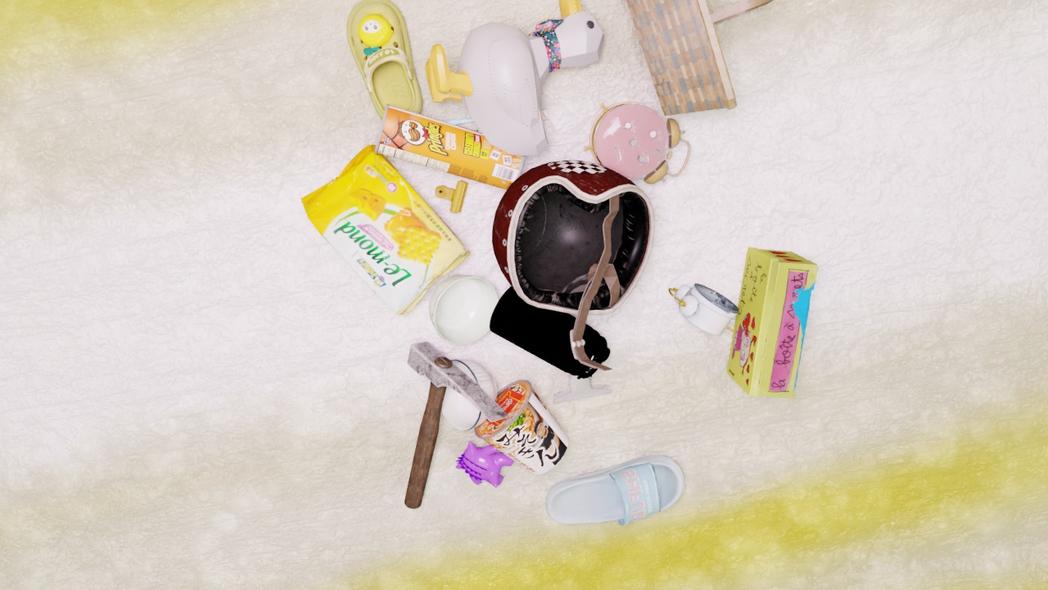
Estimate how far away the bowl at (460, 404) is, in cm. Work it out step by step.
Edges: (477, 362), (462, 431)
Real span across the line of sight ~ 11.6 cm
Span in pixels = sqrt((477 - 462)**2 + (431 - 362)**2) = 71 px
Focal length ~ 750 px
Distance from the camera = focal length * real span / span in pixels = 750 * 11.6 / 71 = 122.5 cm
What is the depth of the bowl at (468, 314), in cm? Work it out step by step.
Edges: (463, 274), (463, 345)
Real span across the line of sight ~ 11.4 cm
Span in pixels = 345 - 274 = 71 px
Distance from the camera = focal length * real span / span in pixels = 750 * 11.4 / 71 = 120.4 cm
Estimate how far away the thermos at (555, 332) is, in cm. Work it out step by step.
Edges: (496, 303), (605, 361)
Real span across the line of sight ~ 19.7 cm
Span in pixels = sqrt((605 - 496)**2 + (361 - 303)**2) = 123 px
Distance from the camera = focal length * real span / span in pixels = 750 * 19.7 / 123 = 120.1 cm
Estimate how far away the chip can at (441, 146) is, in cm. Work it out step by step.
Edges: (381, 128), (522, 170)
Real span across the line of sight ~ 22.3 cm
Span in pixels = sqrt((522 - 381)**2 + (170 - 128)**2) = 147 px
Distance from the camera = focal length * real span / span in pixels = 750 * 22.3 / 147 = 113.8 cm
